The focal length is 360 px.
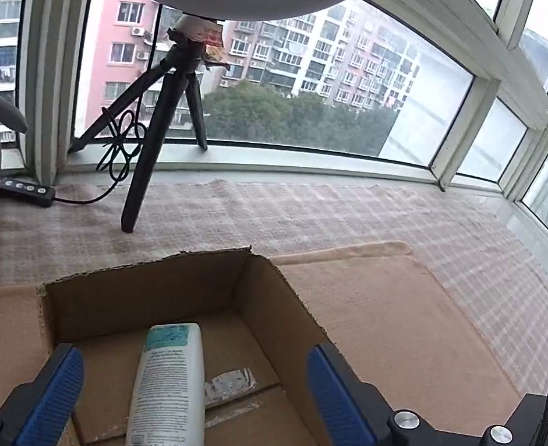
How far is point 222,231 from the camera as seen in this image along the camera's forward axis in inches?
15.17

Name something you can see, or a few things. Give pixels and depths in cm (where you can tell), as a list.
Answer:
- open cardboard box (285, 308): 25.2 cm
- ring-light tripod (164, 122)

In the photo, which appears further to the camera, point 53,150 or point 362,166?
point 362,166

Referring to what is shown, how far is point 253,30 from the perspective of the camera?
1.404 ft

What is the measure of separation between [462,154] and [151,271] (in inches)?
34.51

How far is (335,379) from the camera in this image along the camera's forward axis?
0.091 metres

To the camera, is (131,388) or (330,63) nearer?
(131,388)

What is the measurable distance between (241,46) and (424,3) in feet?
0.988

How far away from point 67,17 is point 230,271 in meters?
0.277

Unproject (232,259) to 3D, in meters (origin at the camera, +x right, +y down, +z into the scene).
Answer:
(-0.031, 0.027, 0.262)

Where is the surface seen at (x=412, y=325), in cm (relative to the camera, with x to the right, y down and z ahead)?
(16.2, 11.1, 37.8)

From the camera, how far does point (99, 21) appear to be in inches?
12.37

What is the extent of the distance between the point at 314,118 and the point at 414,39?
27.0 cm

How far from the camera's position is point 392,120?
2.286 ft

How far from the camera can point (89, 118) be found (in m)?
0.375

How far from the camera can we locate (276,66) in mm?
483

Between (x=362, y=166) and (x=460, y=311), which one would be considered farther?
(x=362, y=166)

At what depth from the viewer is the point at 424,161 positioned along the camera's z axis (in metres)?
0.874
